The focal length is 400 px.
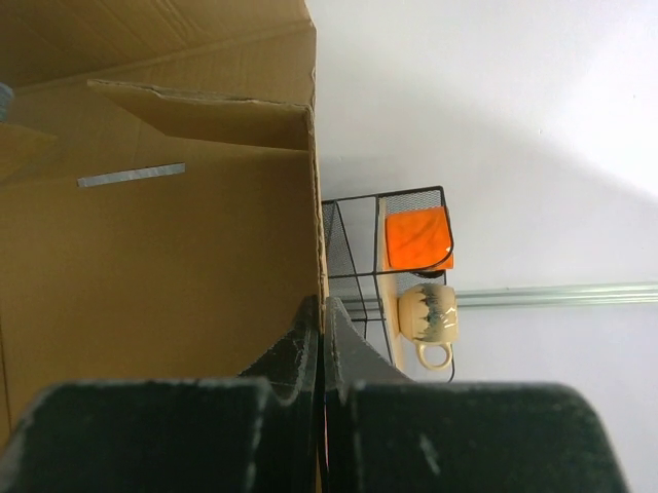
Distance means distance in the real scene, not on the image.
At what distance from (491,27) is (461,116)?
0.117 metres

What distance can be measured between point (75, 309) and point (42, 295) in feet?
0.068

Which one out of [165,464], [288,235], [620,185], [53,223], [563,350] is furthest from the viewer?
[563,350]

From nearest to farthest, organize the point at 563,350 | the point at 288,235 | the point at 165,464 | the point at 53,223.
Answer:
1. the point at 165,464
2. the point at 288,235
3. the point at 53,223
4. the point at 563,350

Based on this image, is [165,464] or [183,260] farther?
[183,260]

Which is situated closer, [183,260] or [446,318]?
[183,260]

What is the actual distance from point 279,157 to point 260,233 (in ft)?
0.109

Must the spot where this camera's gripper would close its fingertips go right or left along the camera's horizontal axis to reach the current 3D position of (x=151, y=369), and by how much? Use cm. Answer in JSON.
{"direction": "left", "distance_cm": 7.4}

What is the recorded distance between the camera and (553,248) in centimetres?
70.8

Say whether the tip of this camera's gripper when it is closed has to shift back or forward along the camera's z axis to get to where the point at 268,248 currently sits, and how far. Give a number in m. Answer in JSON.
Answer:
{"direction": "forward", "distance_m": 0.022}

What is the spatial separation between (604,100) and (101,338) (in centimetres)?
62.8

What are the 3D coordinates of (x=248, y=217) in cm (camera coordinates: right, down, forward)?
(-3.4, -1.3, 17.3)

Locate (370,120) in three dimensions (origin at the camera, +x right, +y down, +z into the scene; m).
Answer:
(0.064, -0.187, 0.591)

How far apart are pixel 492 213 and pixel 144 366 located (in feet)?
2.054

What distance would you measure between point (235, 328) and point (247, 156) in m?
0.074

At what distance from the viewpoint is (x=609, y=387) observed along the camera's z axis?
2.144ft

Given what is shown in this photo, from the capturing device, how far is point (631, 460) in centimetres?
57.9

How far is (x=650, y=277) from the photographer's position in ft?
2.366

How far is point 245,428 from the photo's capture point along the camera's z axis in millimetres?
31

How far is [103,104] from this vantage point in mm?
189

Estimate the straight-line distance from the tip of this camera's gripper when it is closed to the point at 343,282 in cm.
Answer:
68.4

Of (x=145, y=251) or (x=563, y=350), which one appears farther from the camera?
(x=563, y=350)

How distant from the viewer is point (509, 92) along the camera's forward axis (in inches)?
21.18

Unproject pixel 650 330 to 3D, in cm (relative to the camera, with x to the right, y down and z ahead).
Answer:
(57.2, 14.6, 70.4)

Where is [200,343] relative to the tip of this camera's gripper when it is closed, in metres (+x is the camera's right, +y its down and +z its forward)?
(-0.052, 0.020, 0.023)

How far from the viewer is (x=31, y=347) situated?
18.9 centimetres

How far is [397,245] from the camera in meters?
0.537
